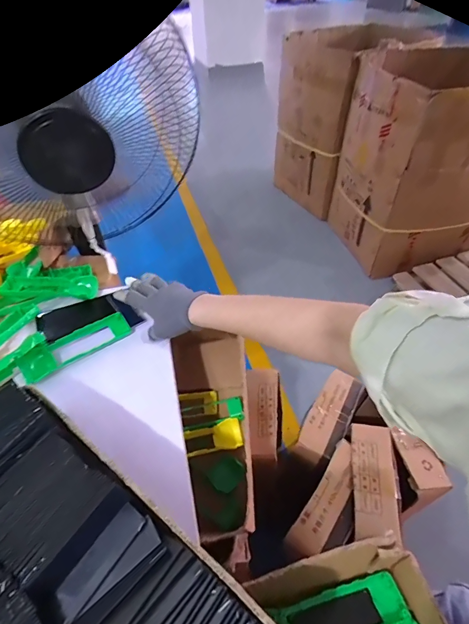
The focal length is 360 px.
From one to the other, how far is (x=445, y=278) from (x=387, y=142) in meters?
0.580

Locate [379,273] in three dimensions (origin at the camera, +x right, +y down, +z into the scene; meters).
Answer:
(0.660, -0.176, 1.625)

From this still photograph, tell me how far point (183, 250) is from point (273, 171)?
2.343 feet

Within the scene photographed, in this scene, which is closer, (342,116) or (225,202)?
(342,116)

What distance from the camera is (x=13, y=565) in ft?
0.967

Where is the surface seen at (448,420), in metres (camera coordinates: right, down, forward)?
(0.141, 0.071, 0.235)

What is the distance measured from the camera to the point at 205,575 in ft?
0.919

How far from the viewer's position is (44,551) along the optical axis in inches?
11.79

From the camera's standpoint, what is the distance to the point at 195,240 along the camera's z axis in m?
1.728

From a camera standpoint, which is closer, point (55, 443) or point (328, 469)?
point (55, 443)

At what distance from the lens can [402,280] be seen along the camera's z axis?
141.7 cm

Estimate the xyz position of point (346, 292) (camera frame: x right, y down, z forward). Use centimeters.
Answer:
(48.4, -8.5, 154.4)

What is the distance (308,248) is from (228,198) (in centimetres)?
47.8

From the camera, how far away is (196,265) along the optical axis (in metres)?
1.721

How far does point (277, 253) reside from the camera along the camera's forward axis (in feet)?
5.493

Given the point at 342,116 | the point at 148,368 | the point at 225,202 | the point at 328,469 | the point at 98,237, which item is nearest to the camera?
the point at 148,368

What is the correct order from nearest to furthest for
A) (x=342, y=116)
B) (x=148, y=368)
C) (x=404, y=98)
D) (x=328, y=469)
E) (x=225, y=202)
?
(x=148, y=368) → (x=328, y=469) → (x=404, y=98) → (x=342, y=116) → (x=225, y=202)

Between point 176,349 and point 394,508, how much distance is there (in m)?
0.473

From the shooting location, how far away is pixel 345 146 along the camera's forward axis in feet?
4.715

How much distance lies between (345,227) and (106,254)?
1.222 metres

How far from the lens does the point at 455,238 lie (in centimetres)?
137.4

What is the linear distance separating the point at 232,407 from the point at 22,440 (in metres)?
0.345

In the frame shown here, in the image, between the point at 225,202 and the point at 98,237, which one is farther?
the point at 225,202
